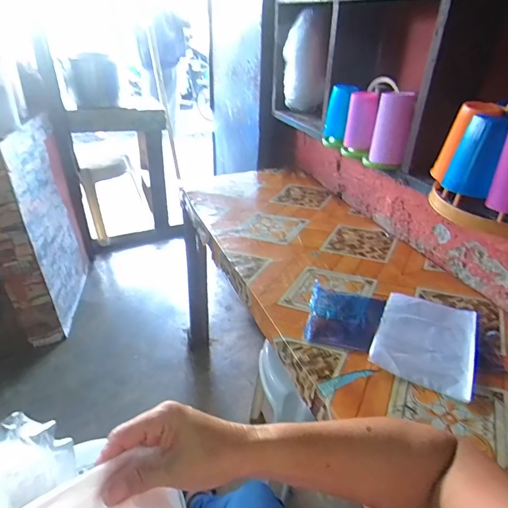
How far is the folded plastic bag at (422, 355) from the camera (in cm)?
59.3
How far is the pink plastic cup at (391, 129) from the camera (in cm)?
71.1
